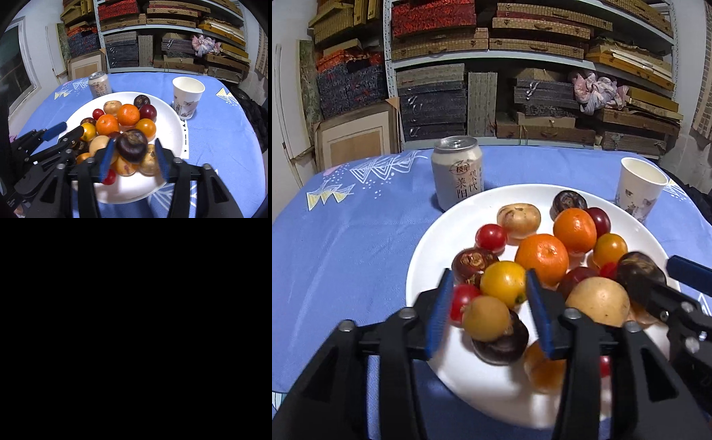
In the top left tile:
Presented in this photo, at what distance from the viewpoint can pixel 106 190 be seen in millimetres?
121

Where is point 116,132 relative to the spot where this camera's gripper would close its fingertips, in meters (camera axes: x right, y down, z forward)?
(-0.031, -0.006, 0.040)

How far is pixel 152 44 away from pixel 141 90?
94.4cm

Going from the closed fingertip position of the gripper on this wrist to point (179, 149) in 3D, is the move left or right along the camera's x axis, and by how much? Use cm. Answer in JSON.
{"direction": "right", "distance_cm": 6.9}

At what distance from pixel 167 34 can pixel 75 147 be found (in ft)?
4.062

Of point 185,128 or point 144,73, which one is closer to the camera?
point 185,128

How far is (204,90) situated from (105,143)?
35.8 cm

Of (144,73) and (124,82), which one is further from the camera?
(144,73)

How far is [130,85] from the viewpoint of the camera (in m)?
0.360

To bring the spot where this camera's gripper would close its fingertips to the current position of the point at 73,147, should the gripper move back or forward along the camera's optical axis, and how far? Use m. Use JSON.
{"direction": "forward", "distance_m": 0.034}

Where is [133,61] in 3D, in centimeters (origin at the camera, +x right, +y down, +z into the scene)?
(-1.9, -63.6, 112.0)

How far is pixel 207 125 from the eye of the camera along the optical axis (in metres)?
0.201

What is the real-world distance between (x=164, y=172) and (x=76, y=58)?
1.538 meters

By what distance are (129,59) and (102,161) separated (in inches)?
49.03

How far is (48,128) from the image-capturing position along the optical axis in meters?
0.250

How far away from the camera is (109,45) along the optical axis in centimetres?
101.9

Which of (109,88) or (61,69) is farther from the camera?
(61,69)

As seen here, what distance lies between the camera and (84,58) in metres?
1.074

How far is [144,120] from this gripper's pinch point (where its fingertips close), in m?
0.058

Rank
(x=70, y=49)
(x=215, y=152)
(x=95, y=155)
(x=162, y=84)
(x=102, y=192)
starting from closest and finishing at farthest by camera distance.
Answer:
(x=95, y=155)
(x=102, y=192)
(x=215, y=152)
(x=162, y=84)
(x=70, y=49)

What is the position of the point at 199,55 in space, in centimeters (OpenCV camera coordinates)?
(65.8, -59.9, 76.9)

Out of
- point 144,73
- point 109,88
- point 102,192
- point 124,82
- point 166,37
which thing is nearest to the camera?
point 102,192

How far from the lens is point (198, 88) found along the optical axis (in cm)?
19.2

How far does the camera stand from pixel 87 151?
0.166 m

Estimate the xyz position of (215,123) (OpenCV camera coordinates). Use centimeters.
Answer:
(20.0, 2.3, 19.9)

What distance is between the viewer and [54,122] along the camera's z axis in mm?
268

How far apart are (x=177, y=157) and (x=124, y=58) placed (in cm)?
126.2
